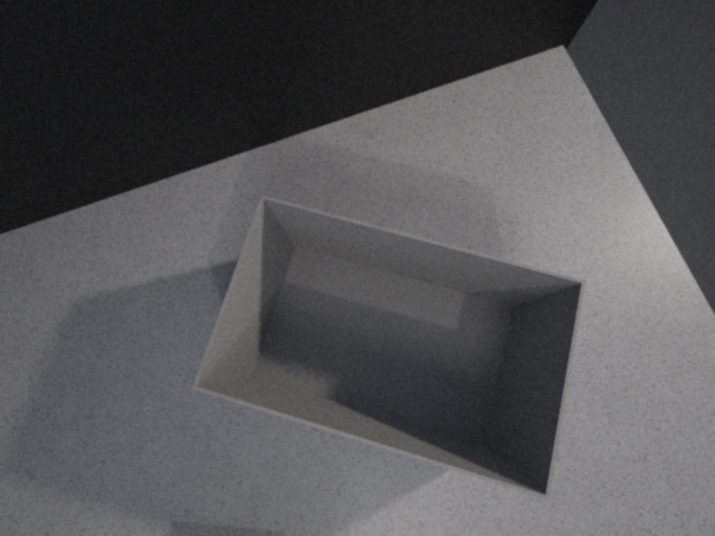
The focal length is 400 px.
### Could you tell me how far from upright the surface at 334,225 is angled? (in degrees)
0°

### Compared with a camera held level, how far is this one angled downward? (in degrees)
77°

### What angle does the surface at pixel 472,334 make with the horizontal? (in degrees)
0°

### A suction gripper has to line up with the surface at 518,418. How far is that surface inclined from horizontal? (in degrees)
90°

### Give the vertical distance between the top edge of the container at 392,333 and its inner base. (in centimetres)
15.3 centimetres

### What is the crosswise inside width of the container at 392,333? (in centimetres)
16.2 centimetres

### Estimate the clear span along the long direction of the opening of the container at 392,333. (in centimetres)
27.2 centimetres

